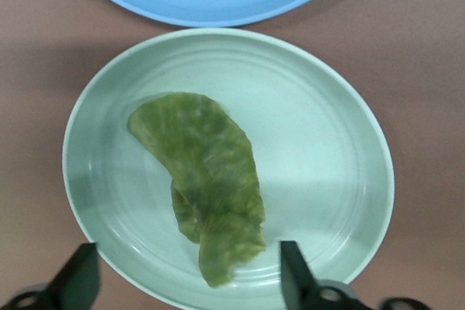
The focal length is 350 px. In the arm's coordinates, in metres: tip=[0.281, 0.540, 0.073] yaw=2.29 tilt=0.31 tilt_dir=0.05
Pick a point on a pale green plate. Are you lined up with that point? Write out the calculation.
Pale green plate: at (321, 147)
Where the gripper would land: (212, 188)
Offset right in the image ~ 0.063 m
Offset up in the image ~ 0.026 m
Image right, in the arm's axes = (cos(yaw), sin(yaw)) = (cos(2.29), sin(2.29)) = (-0.659, 0.752)
Image up, in the arm's axes = (-sin(yaw), cos(yaw)) = (-0.752, -0.659)
Move = offset right * image right + offset up * image up = 0.063 * (-0.659, 0.752) + 0.026 * (-0.752, -0.659) = (-0.061, 0.030) m
Target = tip + move = (0.281, 0.540) + (-0.061, 0.030) = (0.220, 0.570) m
Length of the move = sqrt((-0.061)**2 + 0.030**2) = 0.068 m
Lined up (within 0.02 m)? 0.068 >= 0.02, so no
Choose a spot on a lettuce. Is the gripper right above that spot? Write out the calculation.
Lettuce: at (202, 180)
Where the gripper would land: (212, 188)
Offset right in the image ~ -0.005 m
Offset up in the image ~ 0.006 m
Image right, in the arm's axes = (cos(yaw), sin(yaw)) = (cos(2.29), sin(2.29)) = (-0.659, 0.752)
Image up, in the arm's axes = (-sin(yaw), cos(yaw)) = (-0.752, -0.659)
Move = offset right * image right + offset up * image up = -0.005 * (-0.659, 0.752) + 0.006 * (-0.752, -0.659) = (-0.001, -0.008) m
Target = tip + move = (0.281, 0.540) + (-0.001, -0.008) = (0.280, 0.532) m
Length of the move = sqrt((-0.001)**2 + (-0.008)**2) = 0.008 m
Lined up (within 0.02 m)? 0.008 < 0.02, so yes
